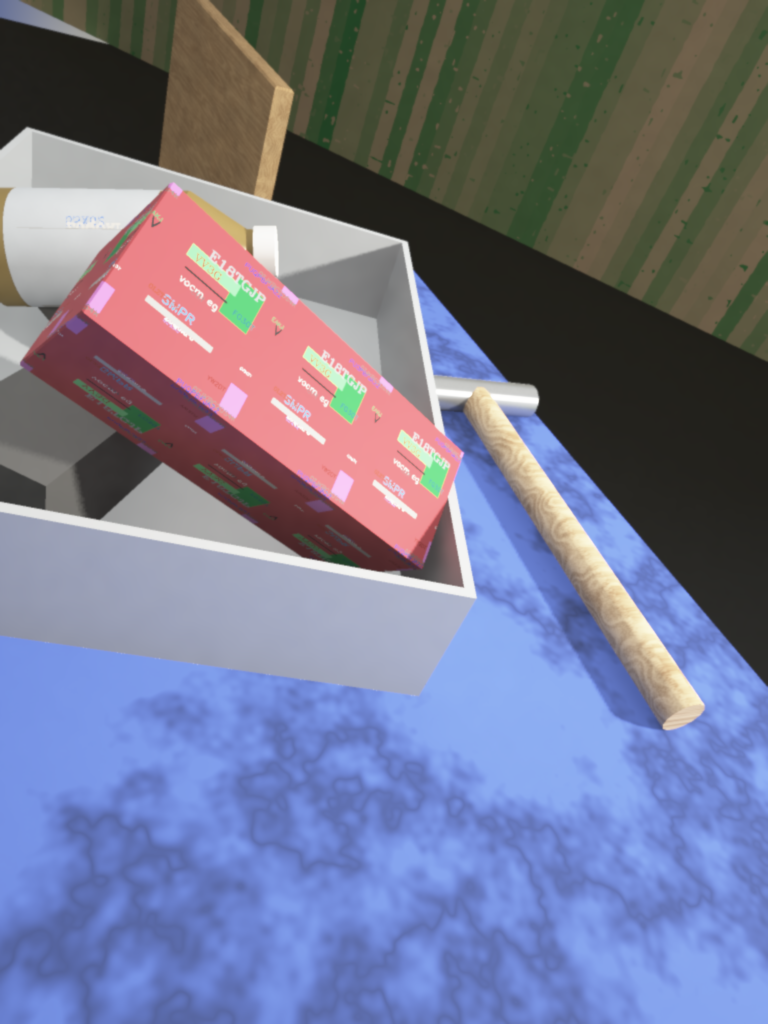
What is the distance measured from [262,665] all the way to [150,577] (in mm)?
73

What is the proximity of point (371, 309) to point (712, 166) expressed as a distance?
3.33 m

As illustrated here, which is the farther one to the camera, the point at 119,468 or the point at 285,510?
the point at 119,468

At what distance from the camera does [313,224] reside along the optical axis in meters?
0.60

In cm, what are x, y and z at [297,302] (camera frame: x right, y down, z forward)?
(-3.7, -9.0, 31.6)

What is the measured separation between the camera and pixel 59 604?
30.8 cm

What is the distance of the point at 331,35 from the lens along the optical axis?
3.65 m

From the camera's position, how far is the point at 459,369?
64.2 centimetres

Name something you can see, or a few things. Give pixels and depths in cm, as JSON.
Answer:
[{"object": "hammer", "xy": [572, 544], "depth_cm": 46.3}]

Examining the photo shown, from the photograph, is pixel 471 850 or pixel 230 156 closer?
pixel 471 850

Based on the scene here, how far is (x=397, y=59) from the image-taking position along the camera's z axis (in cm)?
358.3

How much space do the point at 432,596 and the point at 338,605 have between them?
1.61 inches

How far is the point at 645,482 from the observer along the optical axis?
2.34m

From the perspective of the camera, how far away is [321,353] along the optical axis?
0.32 m

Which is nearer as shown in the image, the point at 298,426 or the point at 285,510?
the point at 298,426

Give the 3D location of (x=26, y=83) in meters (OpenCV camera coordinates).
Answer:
(-1.583, -1.898, 3.253)

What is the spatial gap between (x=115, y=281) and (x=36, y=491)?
0.11 metres

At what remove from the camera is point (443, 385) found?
559 mm
